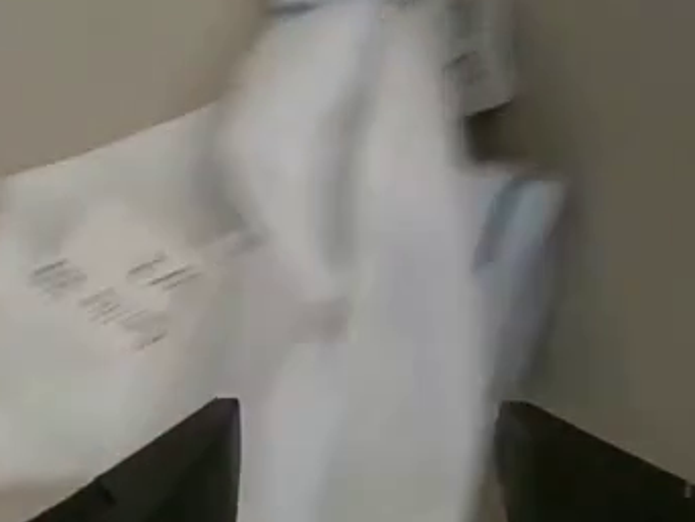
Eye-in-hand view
[request] Can you estimate how wide the paper tag seen at (x=118, y=271) actually is in centimeters? A rough figure will do. Tell me briefly.
[reply] It measures about 5 centimeters.
